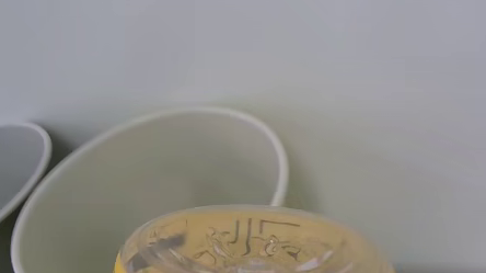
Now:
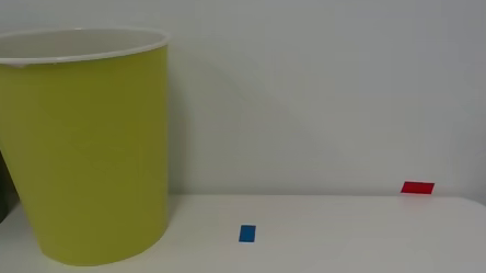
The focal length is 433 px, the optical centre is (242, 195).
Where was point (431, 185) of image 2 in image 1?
out of view
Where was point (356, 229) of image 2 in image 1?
out of view
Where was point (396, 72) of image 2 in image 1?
out of view
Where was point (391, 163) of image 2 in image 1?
out of view
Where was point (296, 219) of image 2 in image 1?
out of view
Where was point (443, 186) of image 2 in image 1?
out of view
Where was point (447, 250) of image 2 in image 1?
out of view
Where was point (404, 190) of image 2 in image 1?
out of view
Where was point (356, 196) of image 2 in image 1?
out of view
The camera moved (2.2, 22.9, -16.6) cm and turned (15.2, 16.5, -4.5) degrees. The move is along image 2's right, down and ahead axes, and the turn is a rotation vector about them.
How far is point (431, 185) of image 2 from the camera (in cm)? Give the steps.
Same point in image 1: out of view, so can't triangulate
Depth by eye ≈ 63.0 cm
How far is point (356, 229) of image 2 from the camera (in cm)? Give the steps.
Same point in image 1: out of view, so can't triangulate
Depth by eye ≈ 55.2 cm
